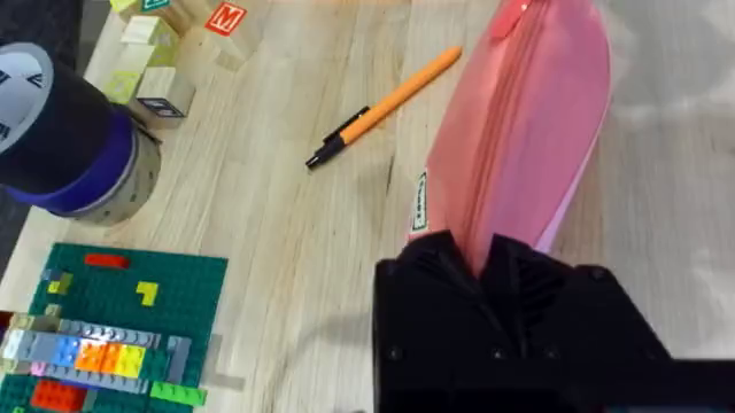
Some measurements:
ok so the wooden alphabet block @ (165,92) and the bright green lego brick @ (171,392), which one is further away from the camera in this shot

wooden alphabet block

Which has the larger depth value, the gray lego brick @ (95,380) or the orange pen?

orange pen

